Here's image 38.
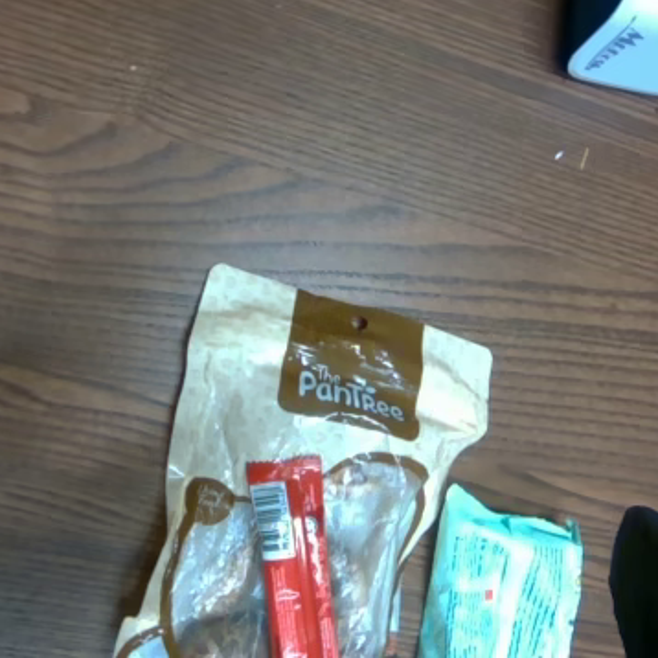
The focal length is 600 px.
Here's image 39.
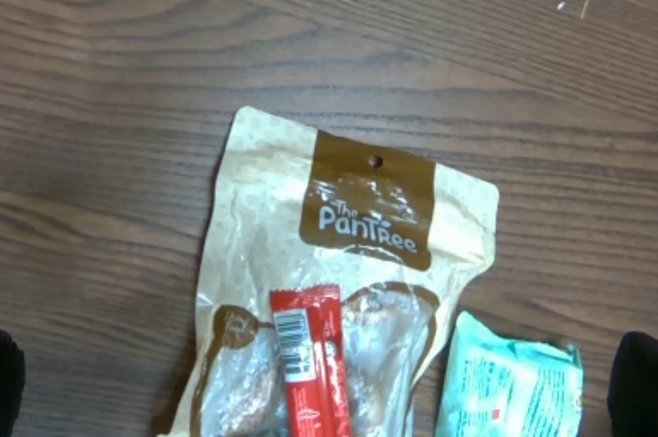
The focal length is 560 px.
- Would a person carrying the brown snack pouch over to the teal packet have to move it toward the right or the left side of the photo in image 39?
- Right
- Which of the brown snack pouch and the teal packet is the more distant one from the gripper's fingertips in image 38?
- The teal packet
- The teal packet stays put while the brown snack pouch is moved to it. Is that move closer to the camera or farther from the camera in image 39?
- Closer
